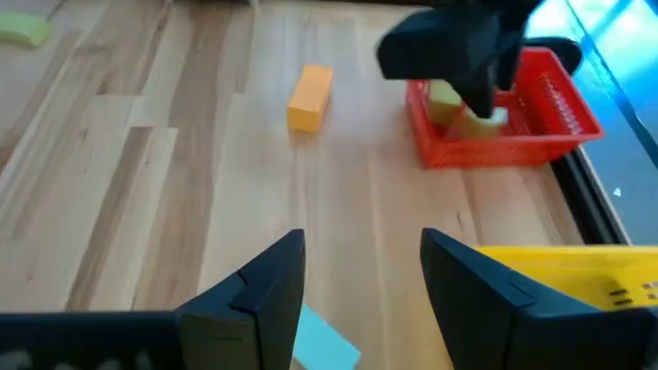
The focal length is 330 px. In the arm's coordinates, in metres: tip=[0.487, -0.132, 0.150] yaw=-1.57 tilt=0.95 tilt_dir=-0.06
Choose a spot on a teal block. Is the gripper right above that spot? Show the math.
Teal block: pixel (324, 344)
Going straight down, the gripper lands at: (333, 325)
Offset right in the picture ≈ -0.006 m
Offset up in the picture ≈ -0.012 m
Picture right, in the arm's axes = (cos(yaw), sin(yaw)) = (cos(-1.57), sin(-1.57)) = (0.001, -1.000)
Picture up, in the arm's axes = (-sin(yaw), cos(yaw)) = (1.000, 0.001)
Move = offset right × picture right + offset up × picture up = -0.006 × (0.001, -1.000) + (-0.012) × (1.000, 0.001) = (-0.012, 0.006) m
Target = tip + move = (0.487, -0.132) + (-0.012, 0.006) = (0.475, -0.126) m
Length of the move = √((-0.012)² + 0.006²) = 0.013 m
Lined up (within 0.02 m)? 0.013 < 0.02, so yes
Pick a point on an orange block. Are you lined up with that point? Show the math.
Orange block: pixel (312, 95)
Going straight down, the gripper lands at: (333, 325)
Offset right in the picture ≈ -0.025 m
Offset up in the picture ≈ 0.194 m
Picture right, in the arm's axes = (cos(yaw), sin(yaw)) = (cos(-1.57), sin(-1.57)) = (0.001, -1.000)
Picture up, in the arm's axes = (-sin(yaw), cos(yaw)) = (1.000, 0.001)
Move = offset right × picture right + offset up × picture up = -0.025 × (0.001, -1.000) + 0.194 × (1.000, 0.001) = (0.194, 0.025) m
Target = tip + move = (0.487, -0.132) + (0.194, 0.025) = (0.681, -0.107) m
Length of the move = √(0.194² + 0.025²) = 0.196 m
Lined up (within 0.02 m)? 0.196 ≥ 0.02, so no
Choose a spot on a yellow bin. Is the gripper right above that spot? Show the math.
Yellow bin: pixel (576, 272)
Going straight down, the gripper lands at: (333, 325)
Offset right in the picture ≈ 0.184 m
Offset up in the picture ≈ 0.040 m
Picture right, in the arm's axes = (cos(yaw), sin(yaw)) = (cos(-1.57), sin(-1.57)) = (0.001, -1.000)
Picture up, in the arm's axes = (-sin(yaw), cos(yaw)) = (1.000, 0.001)
Move = offset right × picture right + offset up × picture up = 0.184 × (0.001, -1.000) + 0.040 × (1.000, 0.001) = (0.040, -0.184) m
Target = tip + move = (0.487, -0.132) + (0.040, -0.184) = (0.527, -0.316) m
Length of the move = √(0.040² + (-0.184)²) = 0.188 m
Lined up (within 0.02 m)? 0.188 ≥ 0.02, so no
